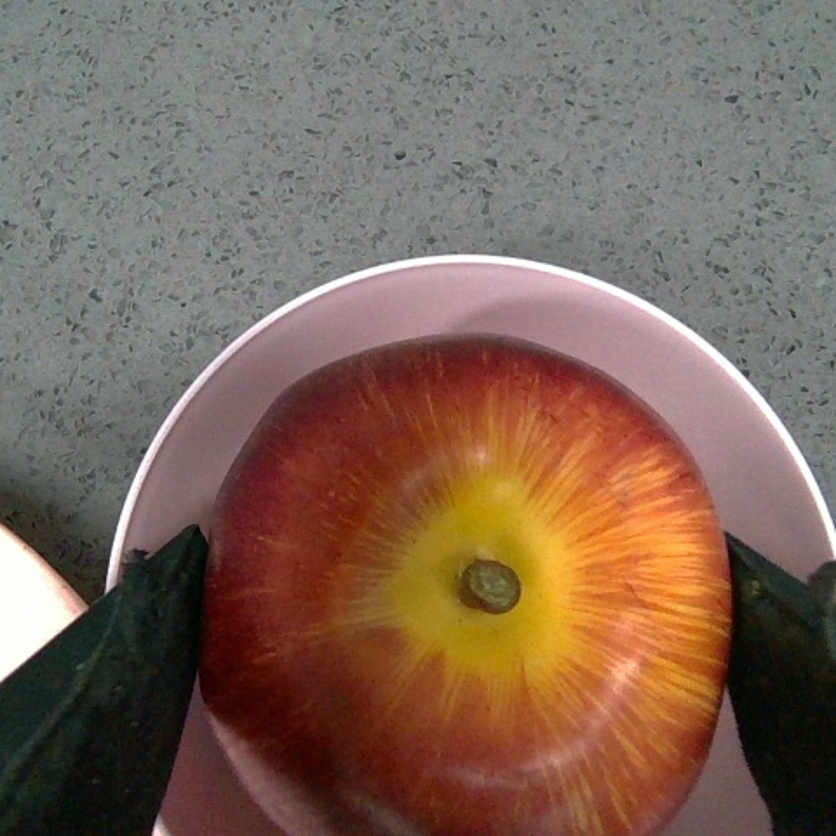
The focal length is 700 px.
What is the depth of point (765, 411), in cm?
11.3
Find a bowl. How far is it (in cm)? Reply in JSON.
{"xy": [765, 492], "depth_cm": 11.5}
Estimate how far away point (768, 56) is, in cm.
19.4
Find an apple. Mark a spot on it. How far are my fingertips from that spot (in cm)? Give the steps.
Where the fingertips would meet: pixel (457, 555), depth ≈ 10.2 cm
Apple: pixel (467, 626), depth ≈ 7.9 cm
Ahead = object depth - fingertip depth = 7.9 - 10.2 = -2.3 cm
Right of the fingertips ≈ -0.1 cm
Down from the fingertips ≈ 0.4 cm
Total distance = √(ahead² + right² + down²) = √((-2.3)² + (-0.1)² + 0.4²) = 2.3 cm
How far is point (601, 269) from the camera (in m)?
0.17
